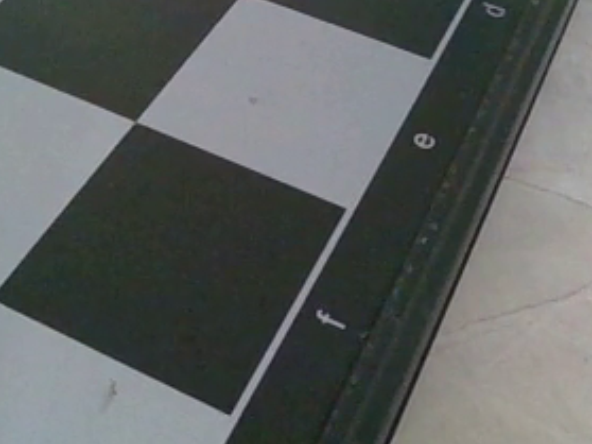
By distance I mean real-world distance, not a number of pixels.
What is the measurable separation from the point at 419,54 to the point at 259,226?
5.0cm

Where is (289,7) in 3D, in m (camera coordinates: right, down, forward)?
(-0.001, -0.042, 0.163)

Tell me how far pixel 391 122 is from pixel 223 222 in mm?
36

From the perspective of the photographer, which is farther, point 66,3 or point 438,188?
point 66,3

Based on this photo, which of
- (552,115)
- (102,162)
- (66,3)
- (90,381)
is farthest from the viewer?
(552,115)

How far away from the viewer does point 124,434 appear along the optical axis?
11.0 cm

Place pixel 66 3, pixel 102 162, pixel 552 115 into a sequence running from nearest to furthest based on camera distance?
pixel 102 162 < pixel 66 3 < pixel 552 115

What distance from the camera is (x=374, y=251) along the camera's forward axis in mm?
130

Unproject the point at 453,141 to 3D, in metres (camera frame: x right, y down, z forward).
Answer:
(0.027, -0.014, 0.145)

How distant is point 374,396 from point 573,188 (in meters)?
0.099

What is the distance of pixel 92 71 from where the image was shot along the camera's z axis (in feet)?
0.491

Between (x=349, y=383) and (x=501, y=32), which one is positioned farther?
(x=501, y=32)

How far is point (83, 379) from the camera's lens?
0.376 ft

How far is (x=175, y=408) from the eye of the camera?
0.369 ft

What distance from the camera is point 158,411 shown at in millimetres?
112

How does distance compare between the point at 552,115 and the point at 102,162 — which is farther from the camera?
the point at 552,115

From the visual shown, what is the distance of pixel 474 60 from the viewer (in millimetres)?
157

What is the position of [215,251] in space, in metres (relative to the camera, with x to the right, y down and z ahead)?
(-0.012, 0.005, 0.128)

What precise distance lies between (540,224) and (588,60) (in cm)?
5.9

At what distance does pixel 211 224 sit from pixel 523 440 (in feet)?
0.240

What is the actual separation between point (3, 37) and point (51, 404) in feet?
0.247

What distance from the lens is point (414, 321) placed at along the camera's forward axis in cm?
12.4

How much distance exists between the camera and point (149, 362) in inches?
4.59
